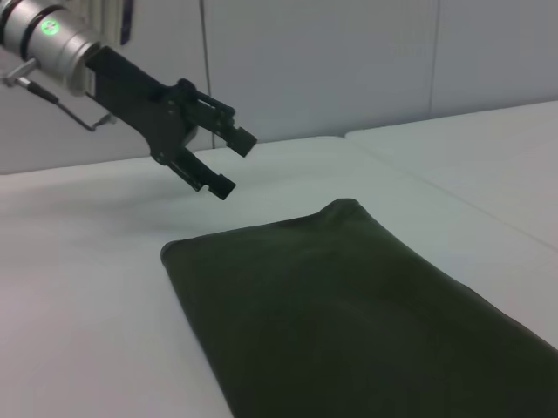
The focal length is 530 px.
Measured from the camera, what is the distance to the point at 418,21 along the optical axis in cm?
84.9

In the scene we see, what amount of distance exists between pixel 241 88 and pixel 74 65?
352mm

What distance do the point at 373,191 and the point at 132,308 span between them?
32.9cm

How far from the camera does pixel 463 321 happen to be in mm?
394

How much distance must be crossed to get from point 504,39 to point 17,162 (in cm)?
79.9

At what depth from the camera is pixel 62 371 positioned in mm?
351

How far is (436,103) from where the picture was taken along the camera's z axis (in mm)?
924

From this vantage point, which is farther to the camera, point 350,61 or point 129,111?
point 350,61

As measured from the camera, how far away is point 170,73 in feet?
2.417

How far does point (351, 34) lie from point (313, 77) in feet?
0.285

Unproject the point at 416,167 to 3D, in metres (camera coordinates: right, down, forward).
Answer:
(0.175, -0.057, 0.703)

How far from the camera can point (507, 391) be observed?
330 mm

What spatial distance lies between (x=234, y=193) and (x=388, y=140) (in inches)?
11.89

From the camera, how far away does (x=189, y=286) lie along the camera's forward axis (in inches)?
17.13

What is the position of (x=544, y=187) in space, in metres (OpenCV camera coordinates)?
(0.307, -0.027, 0.629)

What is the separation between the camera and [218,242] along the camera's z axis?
514mm

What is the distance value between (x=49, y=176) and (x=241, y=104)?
0.937 feet

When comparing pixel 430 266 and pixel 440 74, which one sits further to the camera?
pixel 440 74

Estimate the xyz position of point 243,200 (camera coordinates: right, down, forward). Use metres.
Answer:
(-0.047, -0.011, 0.612)

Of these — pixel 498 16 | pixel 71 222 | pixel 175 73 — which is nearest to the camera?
pixel 71 222

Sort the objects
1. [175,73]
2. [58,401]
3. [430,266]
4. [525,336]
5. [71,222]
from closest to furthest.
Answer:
[58,401] → [525,336] → [430,266] → [71,222] → [175,73]

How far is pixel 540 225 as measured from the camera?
21.14 inches

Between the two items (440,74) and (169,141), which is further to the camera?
(440,74)
